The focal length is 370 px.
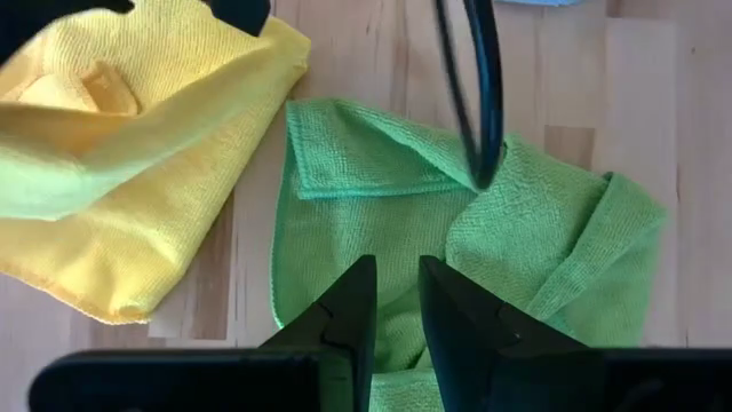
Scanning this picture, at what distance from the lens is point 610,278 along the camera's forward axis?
0.680ft

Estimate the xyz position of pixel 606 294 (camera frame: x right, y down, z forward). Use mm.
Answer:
(135, 48, 207)

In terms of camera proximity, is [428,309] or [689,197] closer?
[428,309]

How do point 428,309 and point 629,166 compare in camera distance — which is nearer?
point 428,309

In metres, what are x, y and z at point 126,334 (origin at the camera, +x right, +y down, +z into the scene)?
(-0.138, 0.071, 0.208)

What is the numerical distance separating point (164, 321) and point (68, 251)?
0.066 meters

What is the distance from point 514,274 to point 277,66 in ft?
0.563

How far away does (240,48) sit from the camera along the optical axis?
213 mm

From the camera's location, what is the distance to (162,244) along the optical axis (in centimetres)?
20.4

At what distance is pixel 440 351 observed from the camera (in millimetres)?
84

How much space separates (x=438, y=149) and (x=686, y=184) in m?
0.159

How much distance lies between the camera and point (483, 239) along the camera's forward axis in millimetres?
200

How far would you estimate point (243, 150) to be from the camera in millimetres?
208

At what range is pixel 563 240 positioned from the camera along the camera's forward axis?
7.76 inches

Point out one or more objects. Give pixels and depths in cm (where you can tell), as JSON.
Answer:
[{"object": "black cable", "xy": [491, 94]}, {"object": "crumpled lime green towel", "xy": [458, 230], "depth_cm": 20.1}]

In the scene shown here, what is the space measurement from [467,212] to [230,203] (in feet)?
0.440

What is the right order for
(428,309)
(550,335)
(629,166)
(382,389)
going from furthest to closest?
(629,166) > (382,389) > (428,309) > (550,335)

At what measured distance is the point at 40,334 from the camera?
20.6 centimetres
